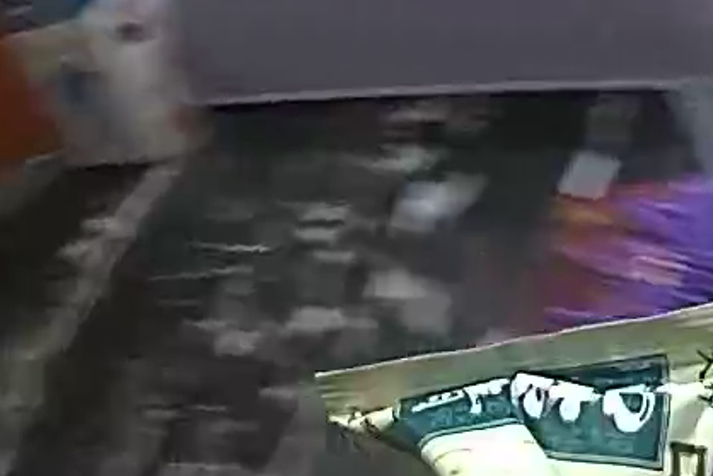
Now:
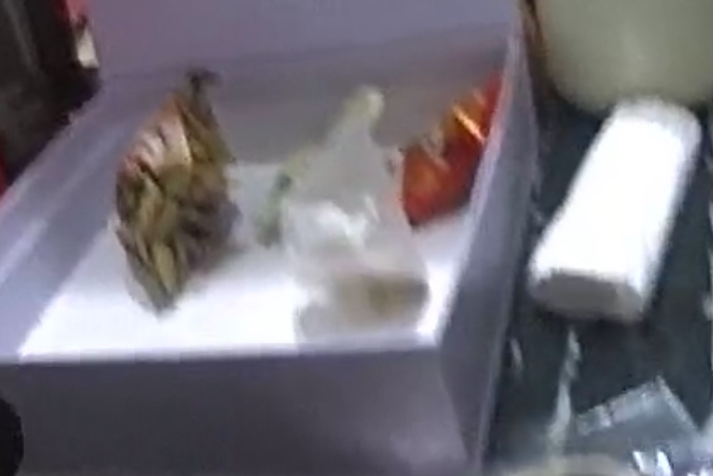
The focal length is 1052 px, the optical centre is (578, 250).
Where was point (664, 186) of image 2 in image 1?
out of view
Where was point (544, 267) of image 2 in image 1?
out of view
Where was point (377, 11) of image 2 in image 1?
out of view
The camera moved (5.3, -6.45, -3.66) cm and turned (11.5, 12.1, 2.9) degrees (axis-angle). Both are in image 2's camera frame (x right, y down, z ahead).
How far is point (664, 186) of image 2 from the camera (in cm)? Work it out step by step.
Same point in image 1: out of view, so can't triangulate
Depth ≈ 43.0 cm
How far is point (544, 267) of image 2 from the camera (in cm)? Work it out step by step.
Same point in image 1: out of view, so can't triangulate
Depth ≈ 38.7 cm
